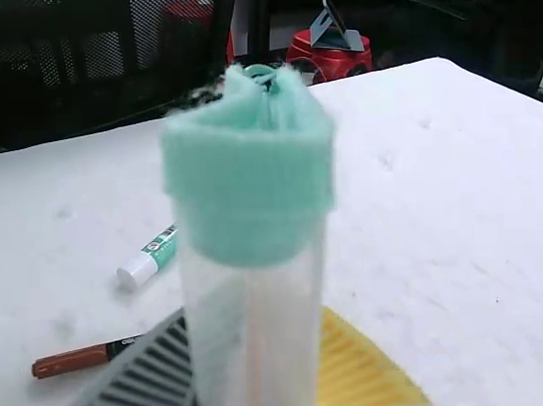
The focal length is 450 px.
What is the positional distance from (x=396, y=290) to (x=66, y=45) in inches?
18.47

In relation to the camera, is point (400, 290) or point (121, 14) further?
point (121, 14)

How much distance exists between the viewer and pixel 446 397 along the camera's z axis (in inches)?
10.55

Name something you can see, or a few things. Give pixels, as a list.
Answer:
- pouch (249,256)

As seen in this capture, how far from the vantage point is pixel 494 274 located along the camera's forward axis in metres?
0.35

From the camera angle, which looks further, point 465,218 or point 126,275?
point 465,218

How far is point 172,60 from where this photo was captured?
0.65 metres

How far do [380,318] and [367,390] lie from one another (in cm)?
18.3

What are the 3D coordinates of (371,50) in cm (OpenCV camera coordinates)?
(41.3, -63.3, 185.3)

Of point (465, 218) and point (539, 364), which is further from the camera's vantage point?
point (465, 218)

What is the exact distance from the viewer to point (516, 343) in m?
0.30

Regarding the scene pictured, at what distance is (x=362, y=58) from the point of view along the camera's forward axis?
1787 mm

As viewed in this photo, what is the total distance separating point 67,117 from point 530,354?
58.9 cm

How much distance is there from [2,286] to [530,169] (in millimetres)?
490

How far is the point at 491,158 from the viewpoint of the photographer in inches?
18.87

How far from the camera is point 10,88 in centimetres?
54.5

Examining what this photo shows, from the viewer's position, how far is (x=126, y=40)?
0.58 m

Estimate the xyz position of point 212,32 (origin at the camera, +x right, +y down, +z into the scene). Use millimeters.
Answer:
(-85, -247, 649)
